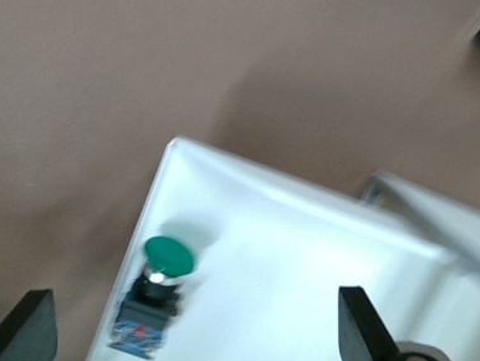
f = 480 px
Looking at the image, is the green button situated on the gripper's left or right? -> left
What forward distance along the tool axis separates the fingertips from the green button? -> 17.1 centimetres
